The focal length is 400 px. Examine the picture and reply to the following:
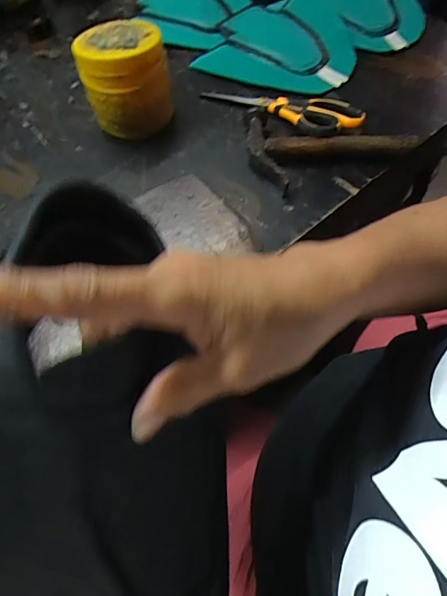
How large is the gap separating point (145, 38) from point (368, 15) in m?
0.34

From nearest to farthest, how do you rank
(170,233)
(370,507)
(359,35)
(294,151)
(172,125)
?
(370,507)
(170,233)
(294,151)
(172,125)
(359,35)

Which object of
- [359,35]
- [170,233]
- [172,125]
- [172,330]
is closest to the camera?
[172,330]

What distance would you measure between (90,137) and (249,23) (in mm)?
294

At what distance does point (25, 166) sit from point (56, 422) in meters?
0.40

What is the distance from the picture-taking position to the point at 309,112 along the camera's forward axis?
45.9 centimetres

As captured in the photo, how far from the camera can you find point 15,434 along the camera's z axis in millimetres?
171

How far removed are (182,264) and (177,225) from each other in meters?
0.24

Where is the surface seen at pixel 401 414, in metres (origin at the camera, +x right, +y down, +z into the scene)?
(0.106, 0.070, 0.237)

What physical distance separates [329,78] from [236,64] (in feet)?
0.41

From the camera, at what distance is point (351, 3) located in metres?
0.57

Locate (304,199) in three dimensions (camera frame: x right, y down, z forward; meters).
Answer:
(0.087, -0.106, 0.427)

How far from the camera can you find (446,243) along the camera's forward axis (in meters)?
0.24

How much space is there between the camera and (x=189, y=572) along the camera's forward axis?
0.731 feet

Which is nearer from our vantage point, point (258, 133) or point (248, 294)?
point (248, 294)

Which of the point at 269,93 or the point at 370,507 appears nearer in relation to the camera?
the point at 370,507

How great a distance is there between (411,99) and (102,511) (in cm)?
54.5

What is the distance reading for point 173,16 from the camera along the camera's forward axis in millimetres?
613

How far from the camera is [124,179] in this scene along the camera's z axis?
0.45 meters

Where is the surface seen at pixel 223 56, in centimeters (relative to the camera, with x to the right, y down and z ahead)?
(0.0, -33.0, 54.2)

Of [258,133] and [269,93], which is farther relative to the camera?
[269,93]

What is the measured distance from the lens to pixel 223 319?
0.16m

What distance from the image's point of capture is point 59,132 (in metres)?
0.50
